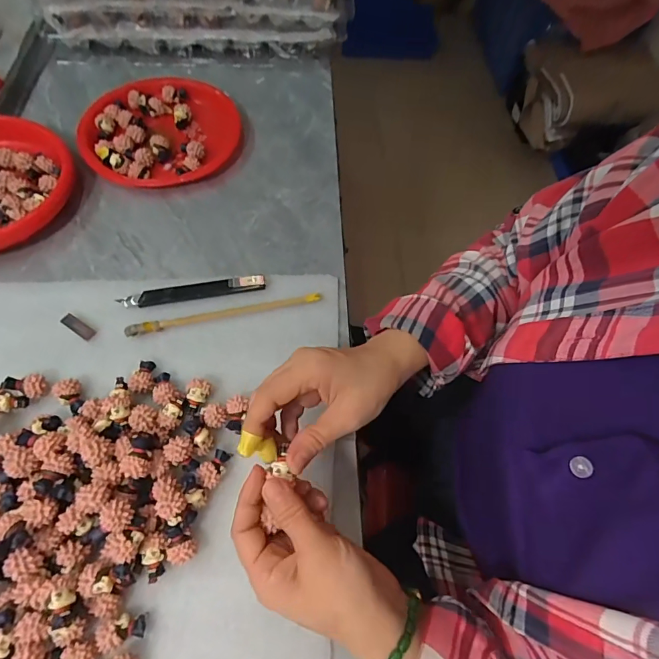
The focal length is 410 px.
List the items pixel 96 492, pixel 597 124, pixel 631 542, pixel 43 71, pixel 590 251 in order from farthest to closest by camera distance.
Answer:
pixel 597 124, pixel 43 71, pixel 96 492, pixel 590 251, pixel 631 542

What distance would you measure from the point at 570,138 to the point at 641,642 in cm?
186.6

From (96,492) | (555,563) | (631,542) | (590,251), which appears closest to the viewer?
(631,542)

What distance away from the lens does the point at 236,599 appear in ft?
0.97

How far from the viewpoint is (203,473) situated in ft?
1.04

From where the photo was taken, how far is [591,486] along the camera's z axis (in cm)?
21.7

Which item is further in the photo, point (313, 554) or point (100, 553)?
point (100, 553)

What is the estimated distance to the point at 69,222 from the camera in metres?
0.45

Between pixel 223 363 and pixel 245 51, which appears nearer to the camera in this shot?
pixel 223 363

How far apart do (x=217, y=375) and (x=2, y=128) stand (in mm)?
397

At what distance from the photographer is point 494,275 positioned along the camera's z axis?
362 millimetres

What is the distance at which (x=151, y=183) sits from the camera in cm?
46.3

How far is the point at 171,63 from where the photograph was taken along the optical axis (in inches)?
23.67

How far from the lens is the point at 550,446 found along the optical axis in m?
0.24

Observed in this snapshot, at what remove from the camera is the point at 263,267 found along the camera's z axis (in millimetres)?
422

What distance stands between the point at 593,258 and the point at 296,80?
1.656 feet

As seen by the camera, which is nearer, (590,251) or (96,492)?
(590,251)

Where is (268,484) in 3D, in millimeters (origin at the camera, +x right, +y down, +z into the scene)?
(-38, 97, 254)

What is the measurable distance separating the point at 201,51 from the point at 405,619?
0.72 m

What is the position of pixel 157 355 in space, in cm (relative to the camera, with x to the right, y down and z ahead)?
(-15.8, 2.4, 37.2)

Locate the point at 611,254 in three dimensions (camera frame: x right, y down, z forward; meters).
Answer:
(0.170, -0.045, 0.245)

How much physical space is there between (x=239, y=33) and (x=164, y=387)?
52.6cm

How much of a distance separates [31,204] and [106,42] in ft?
1.03
